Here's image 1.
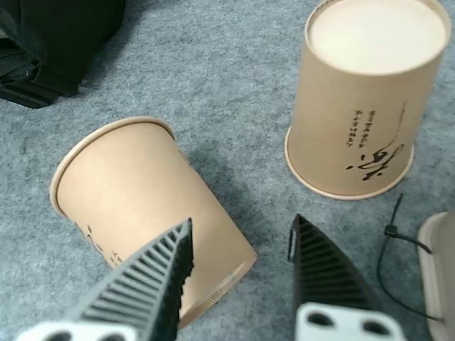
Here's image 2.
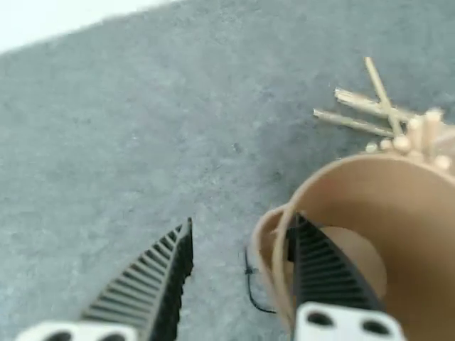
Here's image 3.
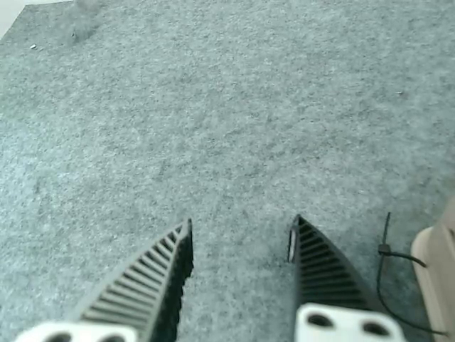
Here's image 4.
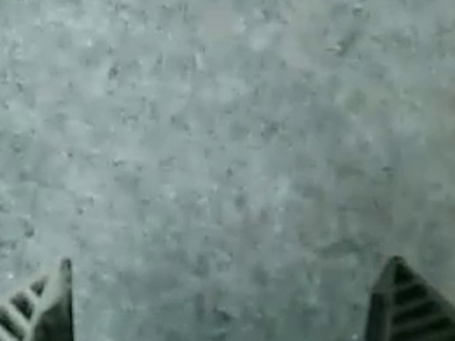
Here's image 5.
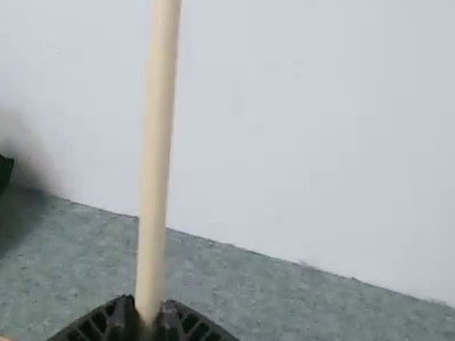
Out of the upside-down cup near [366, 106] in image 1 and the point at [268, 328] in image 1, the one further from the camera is the point at [268, 328] in image 1.
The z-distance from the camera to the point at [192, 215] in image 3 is 217 mm.
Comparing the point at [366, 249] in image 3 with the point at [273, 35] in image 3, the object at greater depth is the point at [273, 35] in image 3.
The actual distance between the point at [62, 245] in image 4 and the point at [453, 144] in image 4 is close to 95 mm.
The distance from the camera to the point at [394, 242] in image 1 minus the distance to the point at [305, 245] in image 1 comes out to 80 mm.
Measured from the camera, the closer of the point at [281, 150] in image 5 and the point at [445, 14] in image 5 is the point at [445, 14] in image 5.
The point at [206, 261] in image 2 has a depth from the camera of 296 mm.
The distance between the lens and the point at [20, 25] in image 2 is 417 mm.
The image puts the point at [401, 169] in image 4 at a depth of 190 mm.
